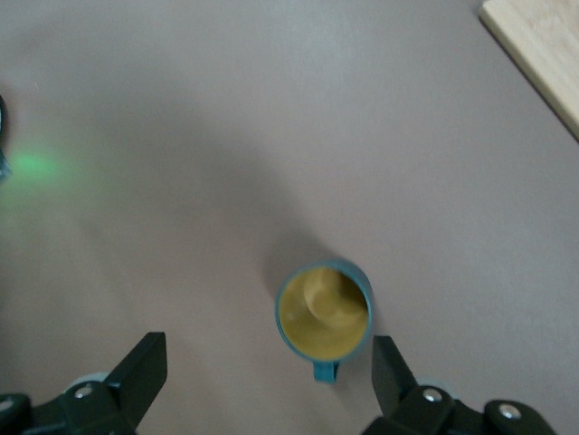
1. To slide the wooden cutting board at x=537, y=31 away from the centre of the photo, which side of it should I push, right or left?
Left
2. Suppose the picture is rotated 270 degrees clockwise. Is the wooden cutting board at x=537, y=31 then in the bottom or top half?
Top
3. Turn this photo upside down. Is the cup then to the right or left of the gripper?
Left
